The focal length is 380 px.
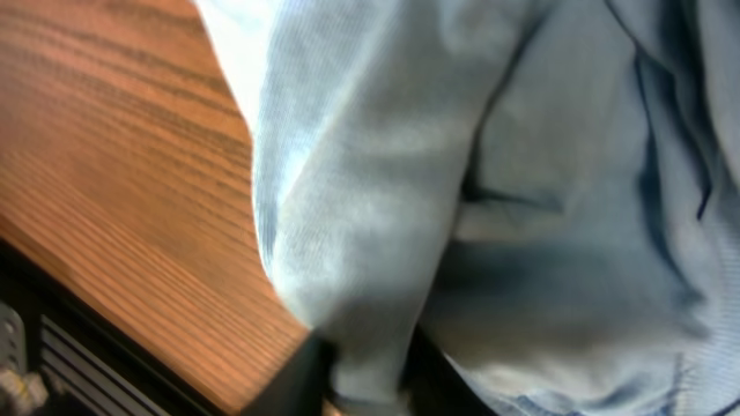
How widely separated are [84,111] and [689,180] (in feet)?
0.782

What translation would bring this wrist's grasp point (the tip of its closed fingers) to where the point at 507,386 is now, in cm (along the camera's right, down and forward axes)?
(4.8, 2.6, 3.1)

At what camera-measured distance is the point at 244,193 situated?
0.157 m

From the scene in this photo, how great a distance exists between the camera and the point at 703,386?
115 mm

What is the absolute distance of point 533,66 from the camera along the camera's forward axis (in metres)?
0.104

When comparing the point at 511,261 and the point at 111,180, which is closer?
the point at 511,261

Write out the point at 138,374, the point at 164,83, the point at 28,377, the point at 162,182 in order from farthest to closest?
the point at 28,377 → the point at 138,374 → the point at 162,182 → the point at 164,83

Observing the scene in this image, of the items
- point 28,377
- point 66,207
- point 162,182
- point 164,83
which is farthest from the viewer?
point 28,377

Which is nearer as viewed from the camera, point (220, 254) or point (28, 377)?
point (220, 254)

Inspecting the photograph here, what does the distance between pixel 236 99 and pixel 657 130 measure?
0.137m

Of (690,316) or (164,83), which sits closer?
(690,316)

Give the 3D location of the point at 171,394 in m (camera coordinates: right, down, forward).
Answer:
(-0.119, 0.115, 0.227)

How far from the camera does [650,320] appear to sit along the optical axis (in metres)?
0.114

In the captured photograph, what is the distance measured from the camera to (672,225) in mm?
107

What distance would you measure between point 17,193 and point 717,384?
1.116ft

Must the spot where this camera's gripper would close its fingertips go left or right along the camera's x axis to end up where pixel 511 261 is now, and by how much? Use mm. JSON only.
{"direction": "right", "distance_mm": 47}

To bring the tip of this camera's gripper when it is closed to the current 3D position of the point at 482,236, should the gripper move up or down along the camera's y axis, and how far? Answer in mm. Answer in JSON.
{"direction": "up", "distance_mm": 26}

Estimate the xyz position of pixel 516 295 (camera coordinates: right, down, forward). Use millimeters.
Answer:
(49, 29, 121)

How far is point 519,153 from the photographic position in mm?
112

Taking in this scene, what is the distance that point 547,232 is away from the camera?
0.117 m

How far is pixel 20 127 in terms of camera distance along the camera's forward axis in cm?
19.9

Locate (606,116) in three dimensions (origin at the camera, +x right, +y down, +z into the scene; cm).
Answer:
(6.7, -2.5, 10.4)

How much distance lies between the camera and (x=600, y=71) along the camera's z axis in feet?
0.330

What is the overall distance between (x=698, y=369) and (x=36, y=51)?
0.290 metres

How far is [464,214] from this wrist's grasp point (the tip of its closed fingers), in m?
0.050

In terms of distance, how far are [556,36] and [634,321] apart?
8.9 cm

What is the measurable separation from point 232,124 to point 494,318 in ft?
0.390
